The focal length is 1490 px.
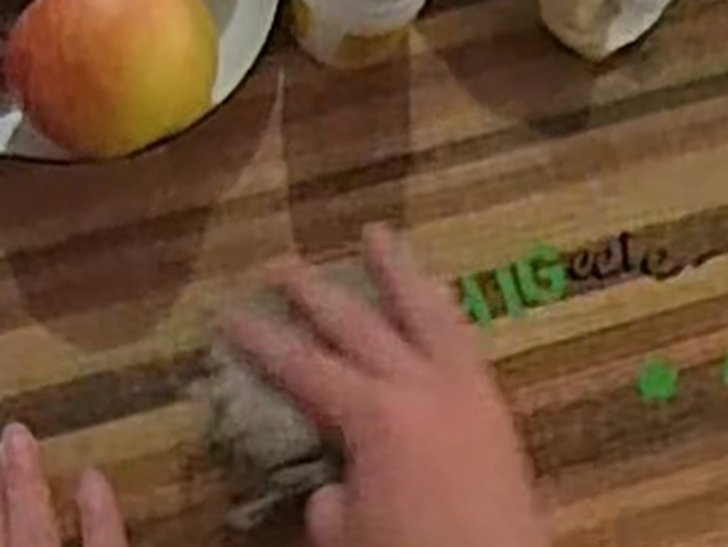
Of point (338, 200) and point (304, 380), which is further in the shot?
point (338, 200)

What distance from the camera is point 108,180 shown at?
2.032ft

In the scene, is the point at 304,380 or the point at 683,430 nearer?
the point at 304,380

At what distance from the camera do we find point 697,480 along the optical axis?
2.100ft

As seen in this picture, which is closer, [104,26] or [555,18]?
[104,26]

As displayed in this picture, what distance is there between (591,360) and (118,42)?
0.792 feet

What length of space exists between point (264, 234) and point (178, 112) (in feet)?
0.264

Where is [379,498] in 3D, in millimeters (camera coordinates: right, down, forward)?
(5, 79, 534)

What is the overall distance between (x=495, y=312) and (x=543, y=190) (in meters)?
0.058

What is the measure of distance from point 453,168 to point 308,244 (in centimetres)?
7.1

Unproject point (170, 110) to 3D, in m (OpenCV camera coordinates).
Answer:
(-0.073, -0.061, 0.559)

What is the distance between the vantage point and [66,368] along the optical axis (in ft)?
1.982

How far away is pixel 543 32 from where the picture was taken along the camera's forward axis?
64.9cm

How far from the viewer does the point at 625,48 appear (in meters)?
0.656

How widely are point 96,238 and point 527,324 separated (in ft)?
0.603

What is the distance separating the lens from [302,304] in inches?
22.89

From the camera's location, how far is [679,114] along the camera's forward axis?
2.161 ft

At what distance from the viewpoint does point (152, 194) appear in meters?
0.621

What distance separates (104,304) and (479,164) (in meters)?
0.170

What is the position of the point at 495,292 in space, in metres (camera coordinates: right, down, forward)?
(0.055, 0.008, 0.635)

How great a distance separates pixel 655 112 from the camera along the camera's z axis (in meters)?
0.657
